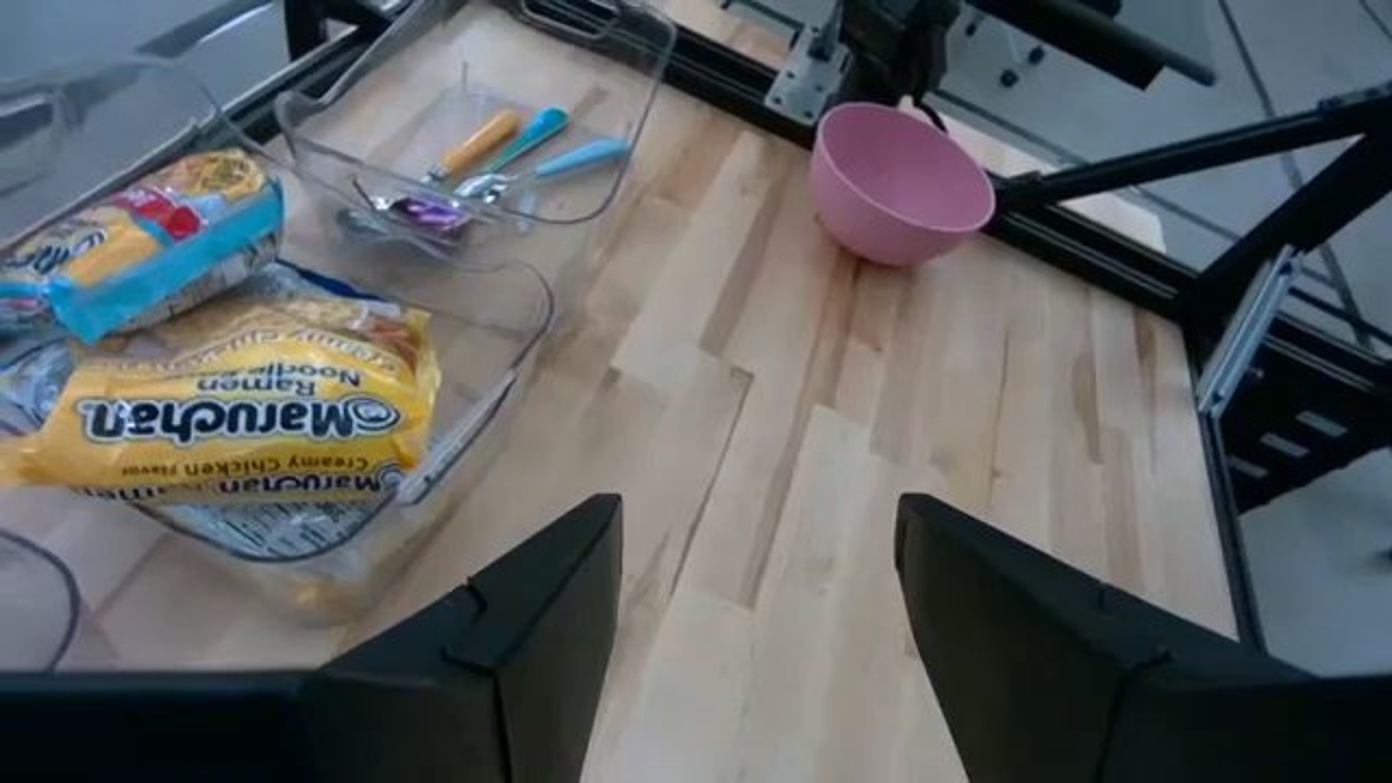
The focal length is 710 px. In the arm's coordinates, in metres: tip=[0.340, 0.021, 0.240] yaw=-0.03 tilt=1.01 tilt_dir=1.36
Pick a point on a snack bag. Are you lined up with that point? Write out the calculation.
Snack bag: pixel (157, 249)
Going straight down, the gripper lands at: (563, 774)
Gap right in the picture ≈ -0.195 m
Gap up in the picture ≈ 0.163 m
Picture right, in the arm's axes = (cos(yaw), sin(yaw)) = (cos(-0.03), sin(-0.03)) = (1.000, -0.030)
Picture up, in the arm's axes = (-sin(yaw), cos(yaw)) = (0.030, 1.000)
Move = gap right × picture right + gap up × picture up = -0.195 × (1.000, -0.030) + 0.163 × (0.030, 1.000) = (-0.190, 0.169) m
New position = tip + move = (0.340, 0.021) + (-0.190, 0.169) = (0.150, 0.190) m
Length of the move = √((-0.190)² + 0.169²) = 0.254 m
Lined up (within 0.02 m)? 0.254 ≥ 0.02, so no
